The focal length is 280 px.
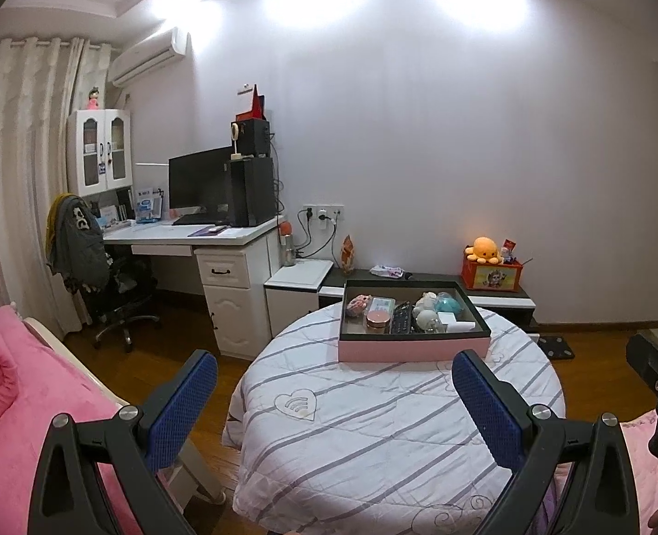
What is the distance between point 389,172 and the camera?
1.54m

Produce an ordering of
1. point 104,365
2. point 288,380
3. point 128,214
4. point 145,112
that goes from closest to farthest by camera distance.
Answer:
point 288,380 < point 104,365 < point 145,112 < point 128,214

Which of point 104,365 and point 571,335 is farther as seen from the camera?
point 571,335

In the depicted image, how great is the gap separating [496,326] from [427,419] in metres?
0.32

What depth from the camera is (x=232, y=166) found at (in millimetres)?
1369

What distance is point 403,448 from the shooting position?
30.6cm

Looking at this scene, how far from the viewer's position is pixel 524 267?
4.981ft

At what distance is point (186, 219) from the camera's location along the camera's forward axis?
1759 millimetres

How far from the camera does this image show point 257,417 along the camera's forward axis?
14.57 inches

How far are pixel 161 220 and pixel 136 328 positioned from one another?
0.87m

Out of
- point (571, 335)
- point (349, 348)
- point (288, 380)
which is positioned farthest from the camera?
point (571, 335)

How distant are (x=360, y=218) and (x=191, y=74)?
65.62 inches

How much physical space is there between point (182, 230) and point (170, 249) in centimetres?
19.1

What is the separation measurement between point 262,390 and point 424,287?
17.83 inches

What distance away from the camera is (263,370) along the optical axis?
1.527 feet

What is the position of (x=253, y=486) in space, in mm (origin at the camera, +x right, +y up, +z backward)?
(-106, -304, -298)

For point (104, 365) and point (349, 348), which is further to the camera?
point (104, 365)

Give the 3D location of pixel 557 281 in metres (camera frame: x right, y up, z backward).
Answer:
(1.560, -0.094, -1.477)

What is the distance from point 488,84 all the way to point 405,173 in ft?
2.60

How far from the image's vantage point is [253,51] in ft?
4.71

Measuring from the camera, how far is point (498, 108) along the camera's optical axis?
1.25 metres

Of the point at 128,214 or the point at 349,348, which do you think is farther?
the point at 128,214

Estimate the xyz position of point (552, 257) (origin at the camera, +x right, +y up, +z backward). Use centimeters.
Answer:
(146.7, 7.1, -144.2)
